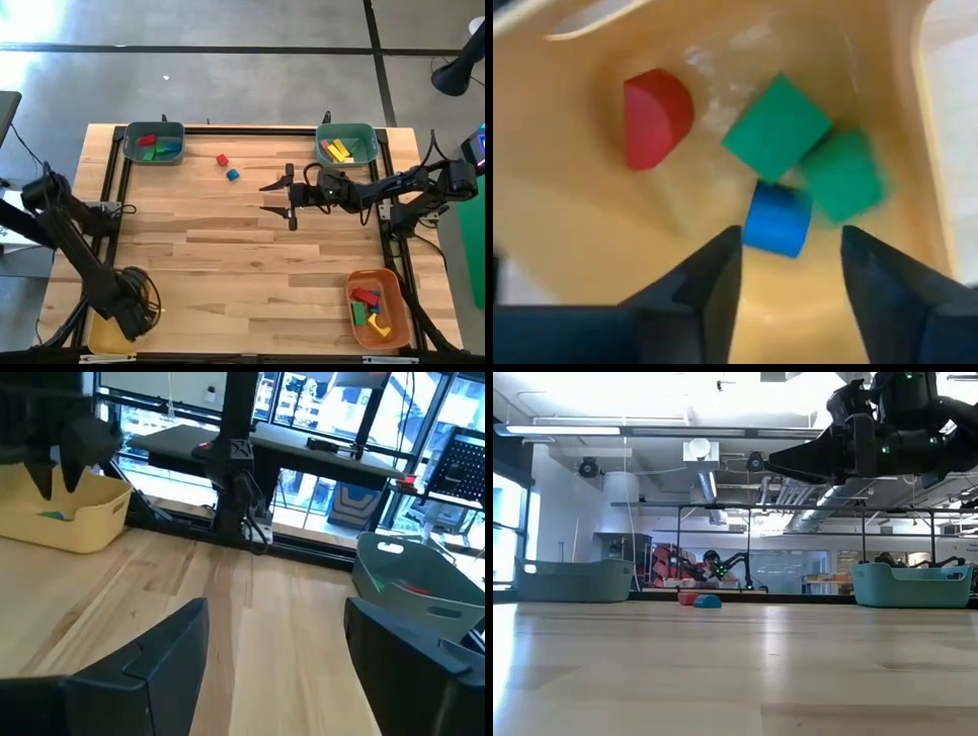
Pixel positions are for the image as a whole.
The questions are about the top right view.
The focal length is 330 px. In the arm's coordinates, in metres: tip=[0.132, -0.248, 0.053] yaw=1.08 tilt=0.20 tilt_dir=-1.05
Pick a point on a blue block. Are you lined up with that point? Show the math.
Blue block: pixel (778, 219)
Spot straight below the gripper: (798, 180)
Gap right in the image ≈ -0.008 m
Gap up in the image ≈ -0.017 m
Image right, in the arm's axes = (cos(yaw), sin(yaw)) = (cos(1.08), sin(1.08)) = (0.471, 0.882)
Image up, in the arm's axes = (-sin(yaw), cos(yaw)) = (-0.882, 0.471)
Move = gap right * image right + gap up * image up = -0.008 * (0.471, 0.882) + (-0.017) * (-0.882, 0.471) = (0.011, -0.015) m
Target = tip + move = (0.132, -0.248) + (0.011, -0.015) = (0.143, -0.263) m
Distance to move = sqrt(0.011^2 + (-0.015)^2) = 0.019 m
Lined up (within 0.02 m)? 0.019 < 0.02, so yes
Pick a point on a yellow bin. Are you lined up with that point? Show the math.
Yellow bin: pixel (561, 243)
Spot straight below the gripper: (798, 180)
Gap right in the image ≈ -0.090 m
Gap up in the image ≈ -0.010 m
Image right, in the arm's axes = (cos(yaw), sin(yaw)) = (cos(1.08), sin(1.08)) = (0.471, 0.882)
Image up, in the arm's axes = (-sin(yaw), cos(yaw)) = (-0.882, 0.471)
Move = gap right * image right + gap up * image up = -0.090 * (0.471, 0.882) + (-0.010) * (-0.882, 0.471) = (-0.034, -0.084) m
Target = tip + move = (0.132, -0.248) + (-0.034, -0.084) = (0.098, -0.332) m
Distance to move = sqrt((-0.034)^2 + (-0.084)^2) = 0.091 m
Lined up (within 0.02 m)? 0.091 >= 0.02, so no
